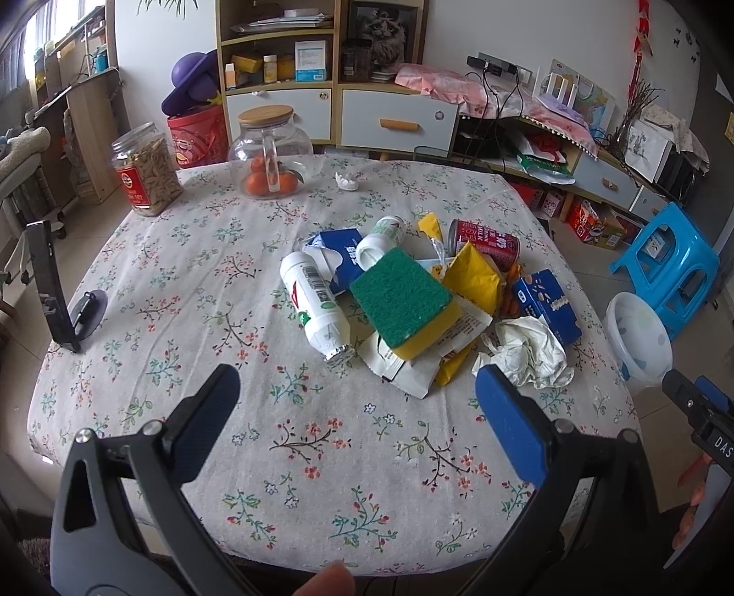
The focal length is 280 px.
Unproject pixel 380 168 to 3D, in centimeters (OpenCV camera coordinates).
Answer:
(4.3, -22.0, 48.2)

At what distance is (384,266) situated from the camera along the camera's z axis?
0.244 m

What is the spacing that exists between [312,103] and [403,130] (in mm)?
305

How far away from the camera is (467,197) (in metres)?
0.445

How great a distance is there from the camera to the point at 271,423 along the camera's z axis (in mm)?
199

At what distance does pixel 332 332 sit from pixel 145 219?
41.3cm

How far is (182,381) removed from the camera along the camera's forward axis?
8.34 inches

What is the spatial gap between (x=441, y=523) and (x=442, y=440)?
72 mm

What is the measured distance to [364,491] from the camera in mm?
170

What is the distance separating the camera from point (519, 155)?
0.868 metres

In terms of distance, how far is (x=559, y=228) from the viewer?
1.007 m

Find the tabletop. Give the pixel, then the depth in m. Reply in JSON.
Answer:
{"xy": [193, 275], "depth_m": 0.296}

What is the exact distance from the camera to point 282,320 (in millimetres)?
264

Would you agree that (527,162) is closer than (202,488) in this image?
No

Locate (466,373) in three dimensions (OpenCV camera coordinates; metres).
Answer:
(0.102, 0.079, 0.241)

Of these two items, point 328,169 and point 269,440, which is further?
point 328,169

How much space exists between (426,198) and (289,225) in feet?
0.730

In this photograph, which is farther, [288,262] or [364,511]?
[288,262]
